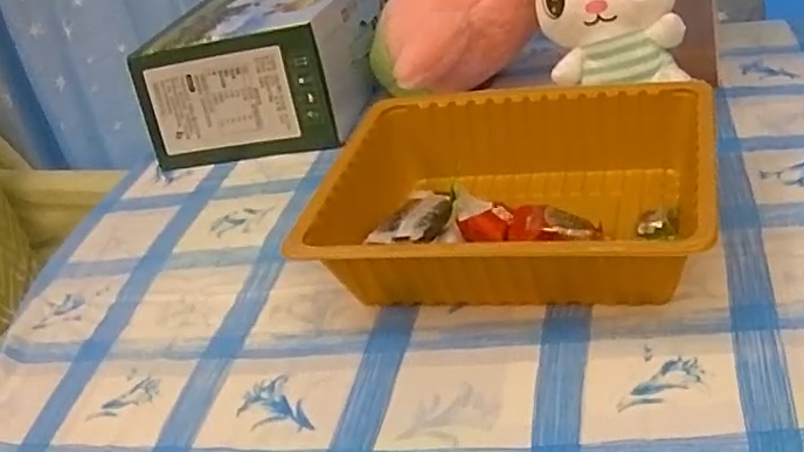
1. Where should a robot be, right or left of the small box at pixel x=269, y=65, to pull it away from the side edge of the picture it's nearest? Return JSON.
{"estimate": "right"}
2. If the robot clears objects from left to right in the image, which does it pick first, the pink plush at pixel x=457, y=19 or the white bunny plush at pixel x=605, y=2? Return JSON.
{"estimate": "the pink plush"}
